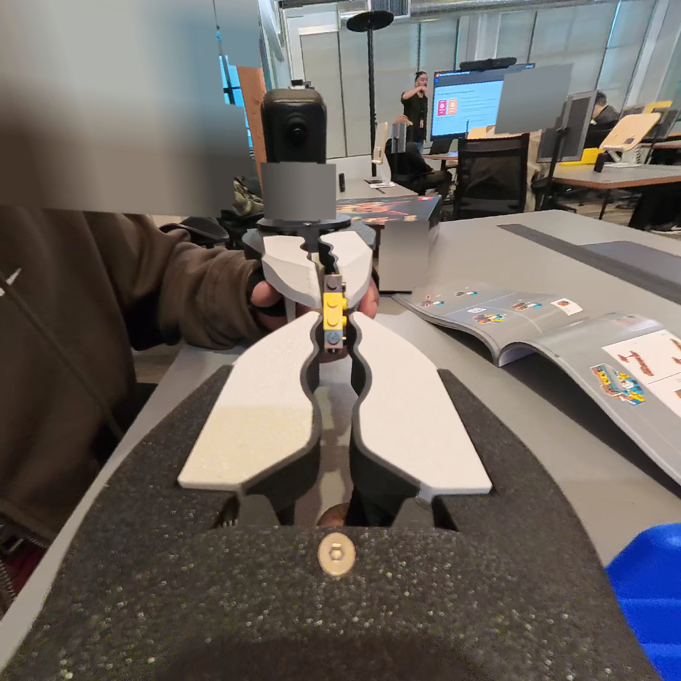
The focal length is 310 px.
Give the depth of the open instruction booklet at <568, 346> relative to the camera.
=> I'd say 24.6 centimetres.
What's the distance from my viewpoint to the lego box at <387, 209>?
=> I'd say 57.7 centimetres.
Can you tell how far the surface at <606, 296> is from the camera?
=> Estimated at 38.3 centimetres.
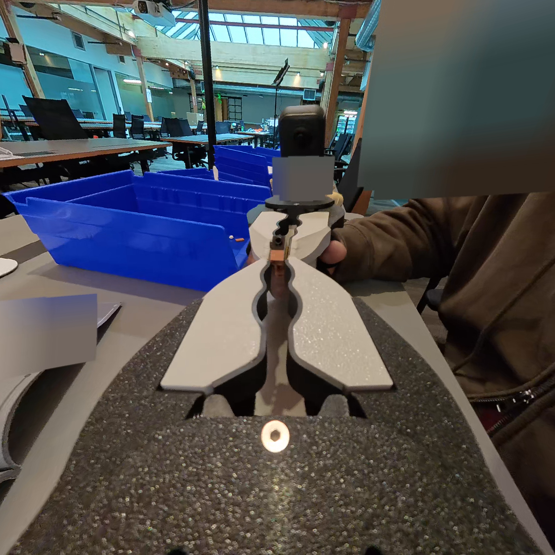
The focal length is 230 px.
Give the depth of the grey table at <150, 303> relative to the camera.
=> I'd say 28.8 centimetres.
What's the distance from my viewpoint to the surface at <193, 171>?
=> I'd say 88.2 centimetres.
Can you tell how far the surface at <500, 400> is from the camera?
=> Estimated at 22.3 centimetres.
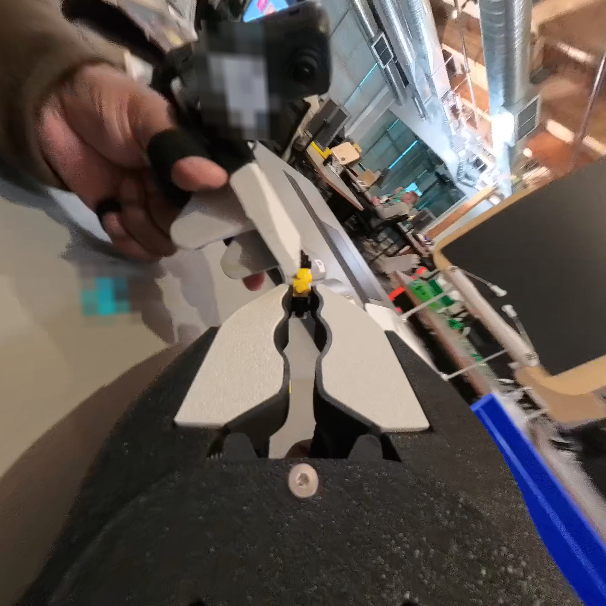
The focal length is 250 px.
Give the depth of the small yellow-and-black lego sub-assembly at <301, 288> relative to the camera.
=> I'd say 13.1 centimetres.
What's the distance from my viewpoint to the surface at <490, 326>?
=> I'd say 46.2 centimetres.
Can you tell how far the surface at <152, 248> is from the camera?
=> Estimated at 17.7 centimetres.
